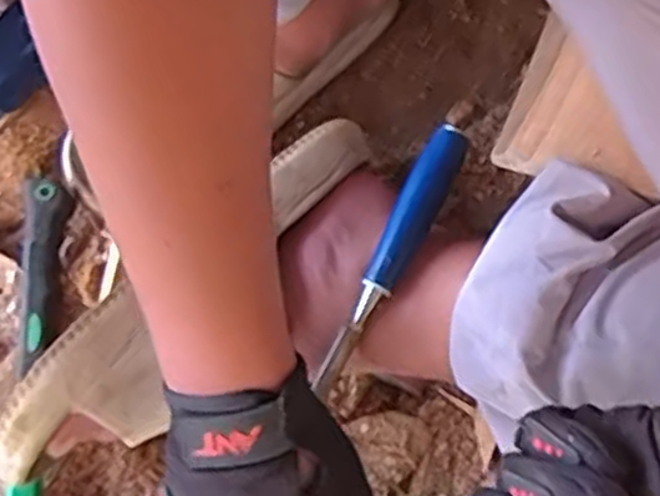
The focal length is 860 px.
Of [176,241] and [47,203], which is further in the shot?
[47,203]

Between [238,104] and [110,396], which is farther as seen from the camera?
[110,396]

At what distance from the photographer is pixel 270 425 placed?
0.362 m

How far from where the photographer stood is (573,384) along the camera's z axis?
43.8 cm

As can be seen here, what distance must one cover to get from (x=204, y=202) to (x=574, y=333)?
0.219 meters

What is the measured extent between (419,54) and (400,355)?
263mm

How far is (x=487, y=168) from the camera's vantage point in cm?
61.2

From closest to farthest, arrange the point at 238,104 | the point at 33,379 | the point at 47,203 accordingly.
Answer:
the point at 238,104
the point at 33,379
the point at 47,203

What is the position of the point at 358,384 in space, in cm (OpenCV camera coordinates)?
(2.0, 8.8, 56.0)

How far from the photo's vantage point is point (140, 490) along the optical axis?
0.553 meters

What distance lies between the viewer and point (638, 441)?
0.343 meters

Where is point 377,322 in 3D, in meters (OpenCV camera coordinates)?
(0.030, 0.043, 0.511)

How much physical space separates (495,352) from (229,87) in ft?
0.739

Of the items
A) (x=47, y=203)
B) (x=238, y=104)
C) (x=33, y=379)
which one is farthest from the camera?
(x=47, y=203)

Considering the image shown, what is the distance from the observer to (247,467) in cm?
36.5

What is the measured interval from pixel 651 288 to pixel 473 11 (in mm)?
312

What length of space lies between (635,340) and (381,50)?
33.0cm

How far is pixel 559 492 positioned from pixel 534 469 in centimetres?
1.6

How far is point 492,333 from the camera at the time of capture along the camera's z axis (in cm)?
46.7

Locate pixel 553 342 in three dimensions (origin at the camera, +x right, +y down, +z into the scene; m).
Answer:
(0.120, 0.050, 0.451)

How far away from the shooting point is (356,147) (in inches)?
22.04

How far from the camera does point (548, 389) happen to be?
44.6cm
